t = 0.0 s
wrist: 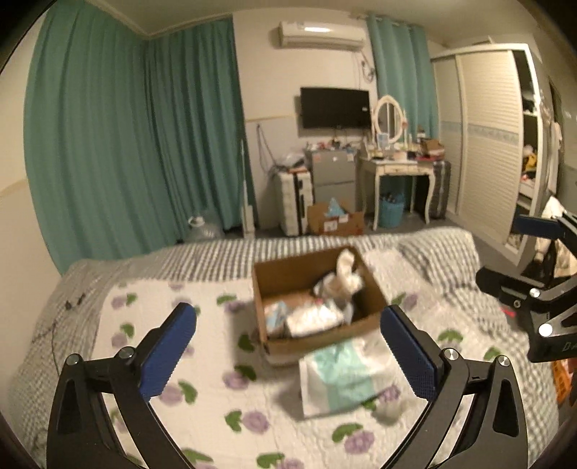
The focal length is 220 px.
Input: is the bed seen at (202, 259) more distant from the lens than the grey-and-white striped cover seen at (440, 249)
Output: yes
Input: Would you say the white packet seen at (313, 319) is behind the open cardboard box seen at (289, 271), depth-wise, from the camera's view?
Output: no
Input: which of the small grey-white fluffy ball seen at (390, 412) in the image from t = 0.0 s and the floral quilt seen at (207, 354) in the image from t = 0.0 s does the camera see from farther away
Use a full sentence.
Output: Between the small grey-white fluffy ball seen at (390, 412) in the image from t = 0.0 s and the floral quilt seen at (207, 354) in the image from t = 0.0 s, the object deeper in the scene is the floral quilt.
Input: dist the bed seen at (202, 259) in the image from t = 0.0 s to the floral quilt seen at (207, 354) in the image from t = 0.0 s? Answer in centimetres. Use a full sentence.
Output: The bed seen at (202, 259) in the image from t = 0.0 s and the floral quilt seen at (207, 354) in the image from t = 0.0 s are 32.1 cm apart.
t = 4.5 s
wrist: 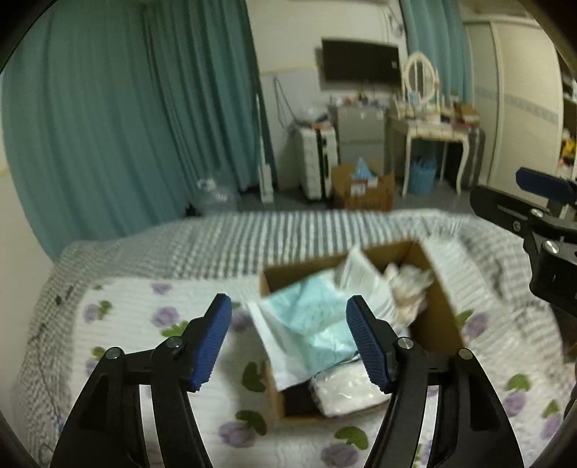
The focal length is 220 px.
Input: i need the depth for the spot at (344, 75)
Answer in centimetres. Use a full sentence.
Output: The distance between the lens and the spot at (344, 75) is 145.8 cm.
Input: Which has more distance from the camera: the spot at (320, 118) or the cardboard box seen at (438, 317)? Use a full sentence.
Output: Comparing the spot at (320, 118) and the cardboard box seen at (438, 317), the more distant object is the spot at (320, 118).
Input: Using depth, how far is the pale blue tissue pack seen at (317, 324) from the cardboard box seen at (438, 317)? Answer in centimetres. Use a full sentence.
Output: The Euclidean distance from the pale blue tissue pack seen at (317, 324) to the cardboard box seen at (438, 317) measures 17.0 cm.
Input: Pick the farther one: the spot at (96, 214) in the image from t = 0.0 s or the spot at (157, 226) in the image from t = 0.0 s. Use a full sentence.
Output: Comparing the spot at (96, 214) in the image from t = 0.0 s with the spot at (157, 226) in the image from t = 0.0 s, the object at greater depth is the spot at (157, 226) in the image from t = 0.0 s.
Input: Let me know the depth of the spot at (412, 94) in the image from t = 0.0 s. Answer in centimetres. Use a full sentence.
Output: Seen from the camera, the spot at (412, 94) in the image from t = 0.0 s lies at a depth of 177.3 cm.
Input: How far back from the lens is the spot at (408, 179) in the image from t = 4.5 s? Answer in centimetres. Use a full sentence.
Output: As far as I can tell, the spot at (408, 179) in the image from t = 4.5 s is 172.0 cm from the camera.
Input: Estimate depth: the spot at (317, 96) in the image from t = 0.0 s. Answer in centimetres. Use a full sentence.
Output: Seen from the camera, the spot at (317, 96) in the image from t = 0.0 s lies at a depth of 177.9 cm.
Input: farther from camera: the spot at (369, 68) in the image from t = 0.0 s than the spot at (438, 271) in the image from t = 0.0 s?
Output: yes
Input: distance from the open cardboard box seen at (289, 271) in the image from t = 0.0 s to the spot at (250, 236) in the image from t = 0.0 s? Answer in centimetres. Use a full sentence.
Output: As the crow flies, the open cardboard box seen at (289, 271) in the image from t = 0.0 s to the spot at (250, 236) in the image from t = 0.0 s is 178.2 cm.
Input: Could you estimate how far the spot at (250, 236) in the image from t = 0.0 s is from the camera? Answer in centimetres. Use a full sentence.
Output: The picture puts the spot at (250, 236) in the image from t = 0.0 s at a depth of 220.1 cm.
